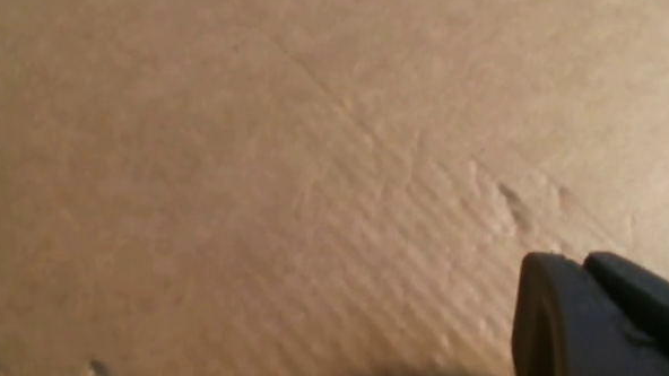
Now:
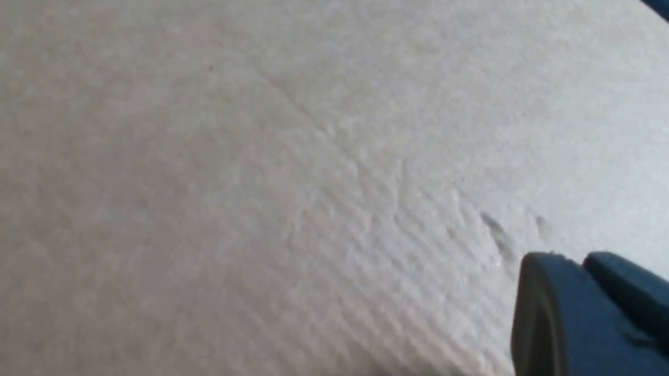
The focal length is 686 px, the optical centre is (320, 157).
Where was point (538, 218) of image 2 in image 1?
[561, 189]
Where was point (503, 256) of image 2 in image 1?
[518, 227]
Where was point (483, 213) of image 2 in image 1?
[500, 184]
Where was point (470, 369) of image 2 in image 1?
[469, 333]
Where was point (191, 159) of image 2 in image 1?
[210, 134]
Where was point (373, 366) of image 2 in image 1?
[370, 327]
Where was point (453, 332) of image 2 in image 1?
[456, 298]
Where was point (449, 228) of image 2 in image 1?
[462, 199]
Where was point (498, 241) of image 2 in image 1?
[514, 211]
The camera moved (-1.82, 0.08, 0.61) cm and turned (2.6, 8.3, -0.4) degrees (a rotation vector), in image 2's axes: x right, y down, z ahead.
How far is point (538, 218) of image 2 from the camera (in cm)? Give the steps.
In image 1: (561, 189)
Lens distortion: small
With the camera's turn undone = (561, 189) rotated by (-2.6, -8.3, 0.4) degrees = (454, 220)
Parallax in x = 454 - 538 = -84 px
Pixels from centre = 454 - 320 = 134 px
Depth = (focal length * move right - pixels from centre * move ahead) / parallax = (686 * (-1.82) - 134 * 0.61) / (-84) = (-1248.52 - 81.74) / (-84) = -1330.26 / (-84) = 15.8 cm
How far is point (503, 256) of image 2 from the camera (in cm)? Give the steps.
In image 1: (518, 227)
Lens distortion: small
With the camera's turn undone = (518, 227) rotated by (-2.6, -8.3, 0.4) degrees = (414, 257)
Parallax in x = 414 - 503 = -89 px
Pixels from centre = 414 - 320 = 94 px
Depth = (focal length * move right - pixels from centre * move ahead) / parallax = (686 * (-1.82) - 94 * 0.61) / (-89) = (-1248.52 - 57.34) / (-89) = -1305.86 / (-89) = 14.7 cm
